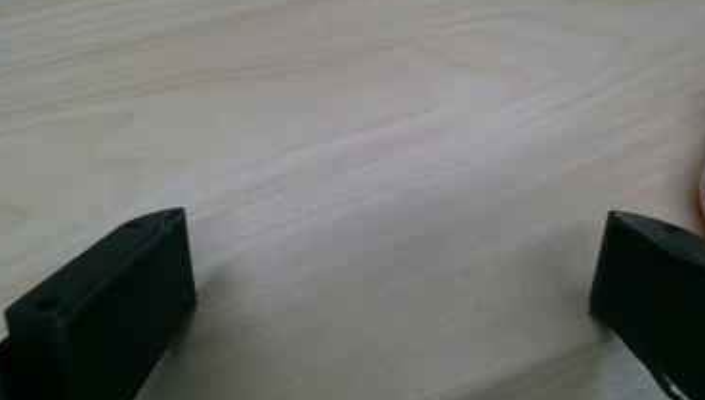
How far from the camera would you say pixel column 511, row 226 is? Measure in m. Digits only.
0.105
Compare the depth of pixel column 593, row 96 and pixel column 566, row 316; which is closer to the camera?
pixel column 566, row 316
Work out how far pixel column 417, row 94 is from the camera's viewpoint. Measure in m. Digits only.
0.125
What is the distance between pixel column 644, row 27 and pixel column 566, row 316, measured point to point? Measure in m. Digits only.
0.106
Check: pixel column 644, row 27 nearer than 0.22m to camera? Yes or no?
yes
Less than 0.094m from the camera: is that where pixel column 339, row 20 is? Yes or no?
no
